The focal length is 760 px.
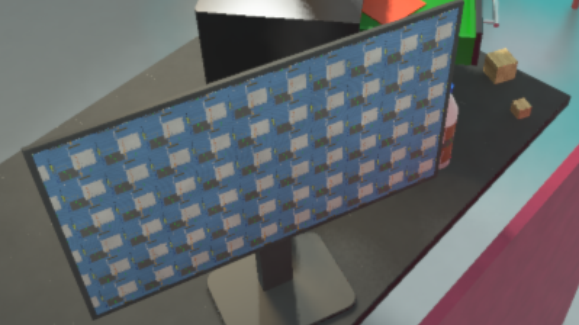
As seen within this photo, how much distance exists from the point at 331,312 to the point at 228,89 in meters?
0.51

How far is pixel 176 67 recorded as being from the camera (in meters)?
1.71

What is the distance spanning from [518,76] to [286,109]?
0.83 m

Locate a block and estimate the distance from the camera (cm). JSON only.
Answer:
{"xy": [499, 66], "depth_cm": 160.4}

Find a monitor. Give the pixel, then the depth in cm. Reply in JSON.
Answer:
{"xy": [251, 177], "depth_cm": 106.9}

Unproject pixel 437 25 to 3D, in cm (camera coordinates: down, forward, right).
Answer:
(-18.5, 102.2, 20.0)

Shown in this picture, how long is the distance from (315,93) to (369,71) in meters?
0.08

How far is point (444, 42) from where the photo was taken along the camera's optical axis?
1.05 m

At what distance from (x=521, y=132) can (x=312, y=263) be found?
20.78 inches

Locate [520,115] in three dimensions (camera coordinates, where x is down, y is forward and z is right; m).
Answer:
(-0.097, 1.558, 0.472)

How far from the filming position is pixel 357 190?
120.9 centimetres

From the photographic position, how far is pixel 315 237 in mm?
1380

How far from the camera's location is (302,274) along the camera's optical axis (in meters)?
1.33

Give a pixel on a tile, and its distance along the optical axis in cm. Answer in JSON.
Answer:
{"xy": [389, 3], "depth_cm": 150.5}

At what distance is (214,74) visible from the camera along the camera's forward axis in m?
1.48

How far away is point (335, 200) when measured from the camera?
1.20m

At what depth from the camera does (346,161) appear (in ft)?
3.75
